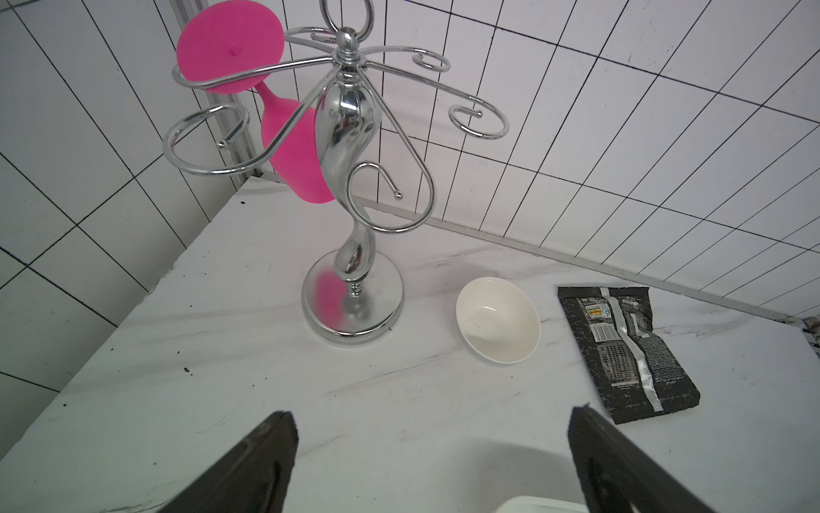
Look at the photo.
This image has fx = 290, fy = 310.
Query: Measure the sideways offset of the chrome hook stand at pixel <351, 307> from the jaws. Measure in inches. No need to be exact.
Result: left 4 inches
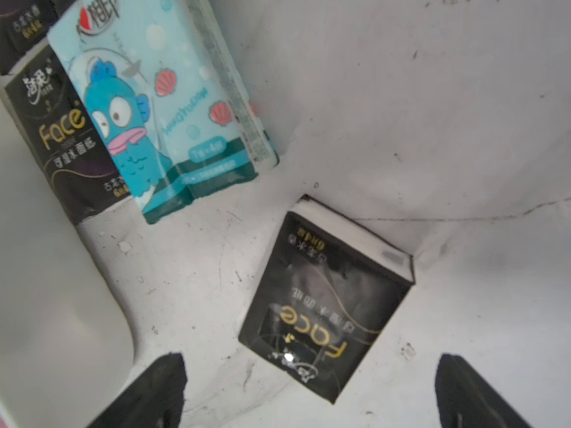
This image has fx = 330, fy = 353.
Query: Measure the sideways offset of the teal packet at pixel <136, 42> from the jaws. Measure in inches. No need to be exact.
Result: left 2 inches
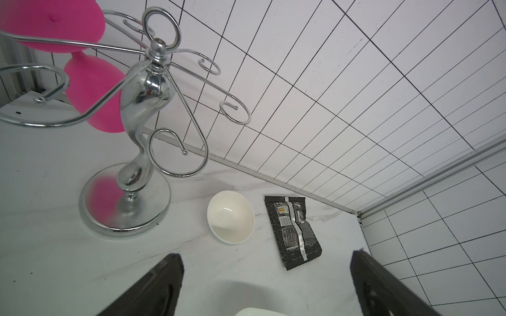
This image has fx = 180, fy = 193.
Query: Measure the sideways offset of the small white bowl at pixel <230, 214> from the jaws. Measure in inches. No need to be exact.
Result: left 3 inches
